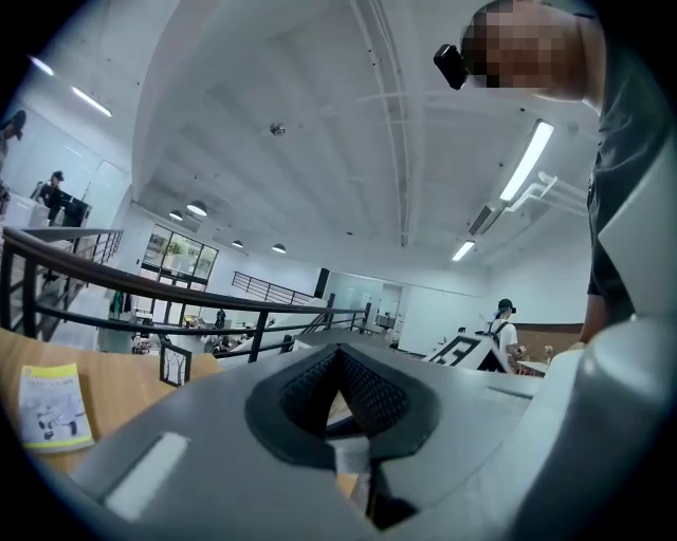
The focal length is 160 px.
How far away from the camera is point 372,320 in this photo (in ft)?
17.435

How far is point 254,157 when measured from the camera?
2971 millimetres

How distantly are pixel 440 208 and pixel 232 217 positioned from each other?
289.81 inches

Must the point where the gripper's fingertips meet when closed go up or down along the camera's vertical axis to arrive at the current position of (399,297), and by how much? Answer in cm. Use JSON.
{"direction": "down", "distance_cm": 101.8}

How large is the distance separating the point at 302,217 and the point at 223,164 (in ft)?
9.586

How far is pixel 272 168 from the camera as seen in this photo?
3.276m

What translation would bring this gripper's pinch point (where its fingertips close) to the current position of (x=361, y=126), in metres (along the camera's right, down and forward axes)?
(0.354, -2.180, 1.831)

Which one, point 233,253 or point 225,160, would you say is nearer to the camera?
point 225,160

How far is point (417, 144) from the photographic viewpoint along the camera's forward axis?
1789mm

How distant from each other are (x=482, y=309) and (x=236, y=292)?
9.209m

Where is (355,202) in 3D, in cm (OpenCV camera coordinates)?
(48.3, -166.6, 394.9)

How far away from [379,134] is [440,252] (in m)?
4.124

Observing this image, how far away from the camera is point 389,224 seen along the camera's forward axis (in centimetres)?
454.6

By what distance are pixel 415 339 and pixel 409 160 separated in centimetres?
474.6

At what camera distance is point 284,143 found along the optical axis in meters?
2.522

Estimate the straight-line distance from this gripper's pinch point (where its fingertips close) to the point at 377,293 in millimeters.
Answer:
5612

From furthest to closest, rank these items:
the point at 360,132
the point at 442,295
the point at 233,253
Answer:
the point at 233,253 → the point at 442,295 → the point at 360,132

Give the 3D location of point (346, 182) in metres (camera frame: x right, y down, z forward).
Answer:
(0.204, -1.883, 3.313)

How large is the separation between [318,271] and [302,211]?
2215mm

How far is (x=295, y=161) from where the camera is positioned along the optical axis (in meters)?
2.958

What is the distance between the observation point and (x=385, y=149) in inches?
88.30

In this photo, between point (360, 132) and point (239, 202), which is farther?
point (239, 202)

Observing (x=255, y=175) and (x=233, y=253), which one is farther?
(x=233, y=253)

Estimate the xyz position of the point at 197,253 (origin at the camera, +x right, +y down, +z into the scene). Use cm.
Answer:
(-618.9, -59.6, 573.0)

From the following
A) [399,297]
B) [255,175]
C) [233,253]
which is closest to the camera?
[255,175]

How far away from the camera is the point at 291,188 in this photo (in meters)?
3.955

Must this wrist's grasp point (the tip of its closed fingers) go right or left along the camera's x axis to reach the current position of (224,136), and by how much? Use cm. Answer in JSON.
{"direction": "left", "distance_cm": 235.9}
